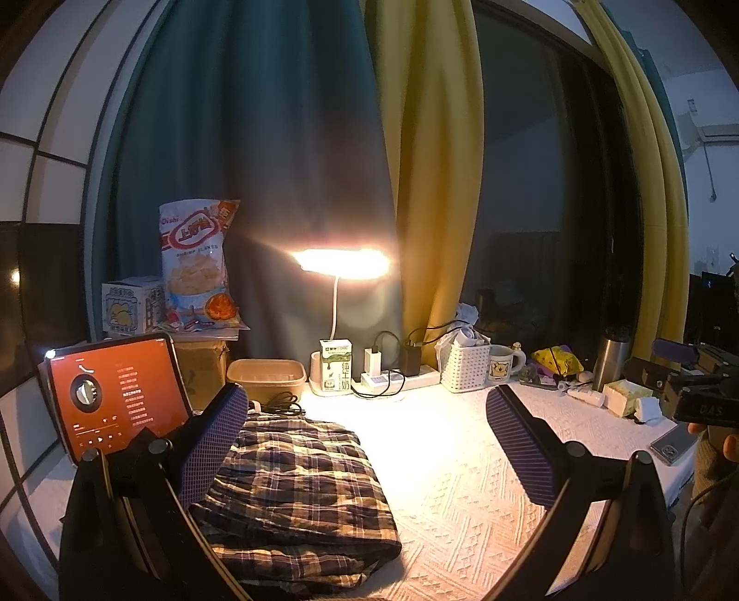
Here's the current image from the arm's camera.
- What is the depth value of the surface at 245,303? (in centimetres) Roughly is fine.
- 59 centimetres.
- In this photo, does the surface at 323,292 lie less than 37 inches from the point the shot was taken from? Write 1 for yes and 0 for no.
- 1
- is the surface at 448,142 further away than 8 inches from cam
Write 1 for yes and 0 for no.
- 1
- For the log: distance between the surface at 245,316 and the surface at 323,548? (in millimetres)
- 506 millimetres.
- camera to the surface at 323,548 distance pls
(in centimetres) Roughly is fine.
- 20 centimetres.
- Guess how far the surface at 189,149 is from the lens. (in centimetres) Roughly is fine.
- 49 centimetres.
